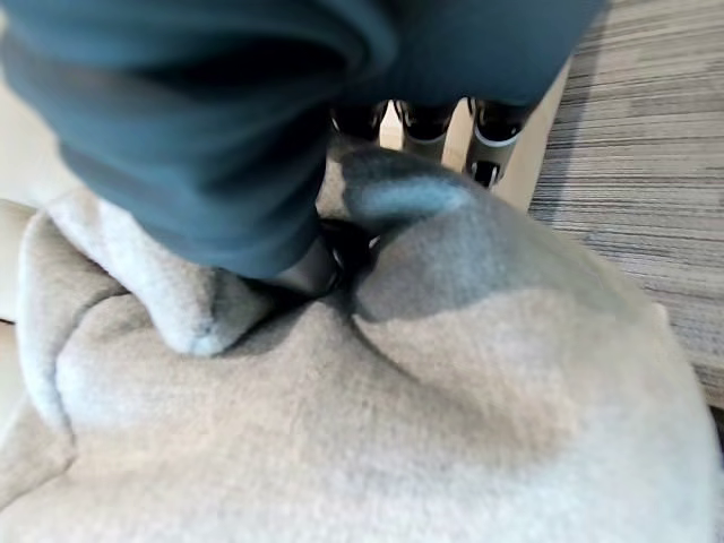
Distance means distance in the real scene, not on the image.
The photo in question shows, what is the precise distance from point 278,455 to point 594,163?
0.718 meters

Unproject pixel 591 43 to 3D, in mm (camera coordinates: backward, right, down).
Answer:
(-642, 443, -441)

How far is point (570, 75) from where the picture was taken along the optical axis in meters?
0.649

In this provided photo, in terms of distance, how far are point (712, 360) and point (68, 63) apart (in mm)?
669

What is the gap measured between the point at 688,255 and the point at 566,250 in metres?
0.611

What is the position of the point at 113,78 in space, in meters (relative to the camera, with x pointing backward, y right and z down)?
(-0.040, -0.026, -0.023)

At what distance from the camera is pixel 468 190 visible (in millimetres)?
69

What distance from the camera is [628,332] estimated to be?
0.222ft

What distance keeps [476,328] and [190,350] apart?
0.055 meters

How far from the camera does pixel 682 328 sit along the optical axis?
48.2 cm

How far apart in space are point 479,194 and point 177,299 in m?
0.060

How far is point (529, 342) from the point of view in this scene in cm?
6.2

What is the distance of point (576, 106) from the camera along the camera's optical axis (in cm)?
62.9

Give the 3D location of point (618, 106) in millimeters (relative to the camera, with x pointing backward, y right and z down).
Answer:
(-592, 453, -300)

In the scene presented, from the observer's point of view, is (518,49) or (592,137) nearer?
(518,49)

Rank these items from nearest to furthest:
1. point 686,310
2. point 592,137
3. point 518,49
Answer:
point 518,49 < point 686,310 < point 592,137

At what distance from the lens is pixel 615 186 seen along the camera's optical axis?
566 millimetres

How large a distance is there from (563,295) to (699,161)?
0.681 metres

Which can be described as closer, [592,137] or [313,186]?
[313,186]

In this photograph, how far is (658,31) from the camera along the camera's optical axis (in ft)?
1.913

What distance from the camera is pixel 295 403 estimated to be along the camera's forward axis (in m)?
0.064

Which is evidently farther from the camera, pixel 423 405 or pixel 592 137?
pixel 592 137

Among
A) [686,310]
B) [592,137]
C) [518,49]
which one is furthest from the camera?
[592,137]
